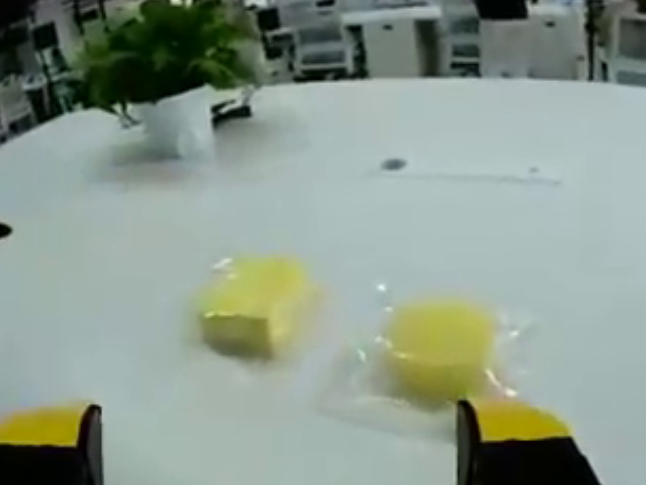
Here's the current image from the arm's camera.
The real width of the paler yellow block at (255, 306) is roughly nine centimetres.
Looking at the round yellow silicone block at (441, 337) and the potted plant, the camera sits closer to the round yellow silicone block.
